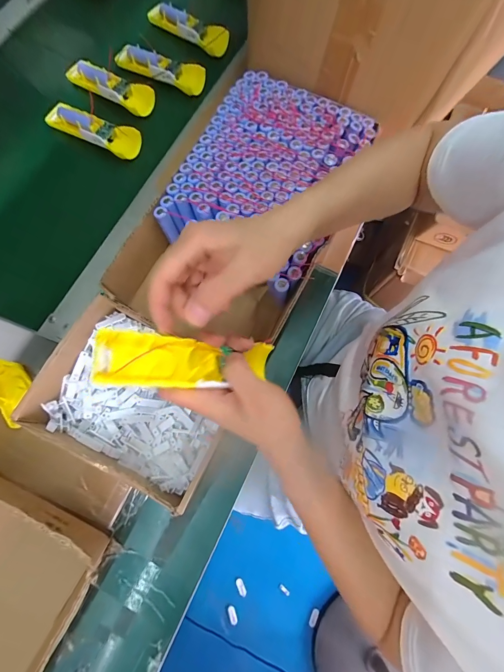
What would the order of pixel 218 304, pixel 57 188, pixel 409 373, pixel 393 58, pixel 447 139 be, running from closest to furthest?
pixel 218 304, pixel 409 373, pixel 447 139, pixel 393 58, pixel 57 188

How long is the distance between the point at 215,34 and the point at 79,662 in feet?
3.064

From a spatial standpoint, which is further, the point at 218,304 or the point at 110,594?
the point at 110,594

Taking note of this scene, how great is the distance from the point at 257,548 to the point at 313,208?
45.34 inches

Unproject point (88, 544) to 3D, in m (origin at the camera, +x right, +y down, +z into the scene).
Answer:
(-0.165, 0.211, 0.304)

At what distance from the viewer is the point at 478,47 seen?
1.128ft

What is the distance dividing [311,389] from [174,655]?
3.565 ft

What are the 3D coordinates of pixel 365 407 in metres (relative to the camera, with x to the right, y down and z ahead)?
(0.107, 0.067, 0.283)

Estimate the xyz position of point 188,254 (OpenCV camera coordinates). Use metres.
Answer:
(-0.049, -0.062, 0.231)

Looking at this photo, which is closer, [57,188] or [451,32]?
[451,32]

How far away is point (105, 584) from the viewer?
35.4 cm

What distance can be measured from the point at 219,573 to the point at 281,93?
4.176 ft

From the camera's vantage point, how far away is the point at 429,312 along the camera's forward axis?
248mm

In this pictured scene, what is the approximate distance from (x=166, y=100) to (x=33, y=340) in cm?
45.9

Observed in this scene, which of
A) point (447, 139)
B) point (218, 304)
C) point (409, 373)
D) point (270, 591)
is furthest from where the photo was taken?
point (270, 591)

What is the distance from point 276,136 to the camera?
1.394ft

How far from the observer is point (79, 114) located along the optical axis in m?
0.479

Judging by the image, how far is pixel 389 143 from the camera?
299mm

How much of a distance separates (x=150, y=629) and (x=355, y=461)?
31.3 cm

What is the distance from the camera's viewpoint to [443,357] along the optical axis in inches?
8.52

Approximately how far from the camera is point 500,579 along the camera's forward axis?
162 mm

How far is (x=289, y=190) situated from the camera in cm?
40.7
